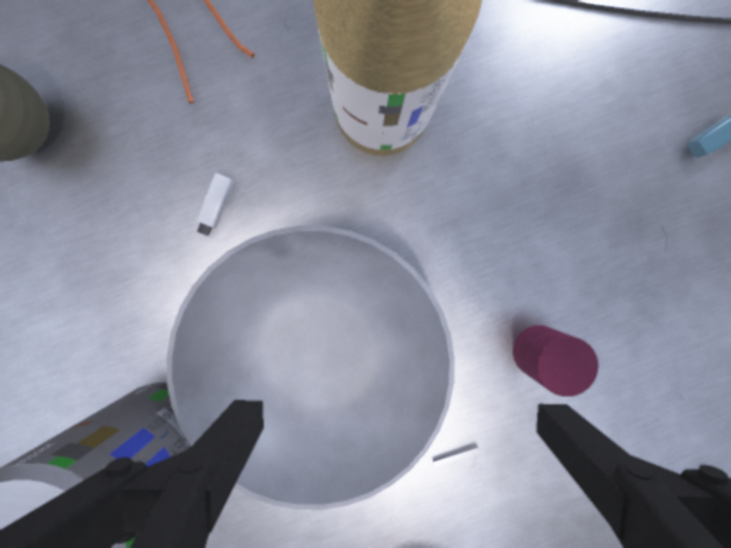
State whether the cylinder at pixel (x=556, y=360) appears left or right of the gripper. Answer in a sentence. From the hand's current position, the cylinder at pixel (x=556, y=360) is to the right.
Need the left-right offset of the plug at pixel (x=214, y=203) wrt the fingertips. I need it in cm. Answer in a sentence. The side-to-side move that centers the gripper on the plug at pixel (x=214, y=203) is 10.9 centimeters to the left.
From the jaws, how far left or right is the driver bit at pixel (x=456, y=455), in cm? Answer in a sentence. Taken left-right from the claw, the driver bit at pixel (x=456, y=455) is located 5.0 centimeters to the right.
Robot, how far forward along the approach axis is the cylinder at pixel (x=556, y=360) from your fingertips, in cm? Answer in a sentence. The forward distance from the fingertips along the gripper's axis to the cylinder at pixel (x=556, y=360) is 10.7 centimeters.
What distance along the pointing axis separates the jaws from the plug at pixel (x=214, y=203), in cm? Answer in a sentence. For the fingertips to be even with the plug at pixel (x=214, y=203), the arm must advance 14.2 centimeters.
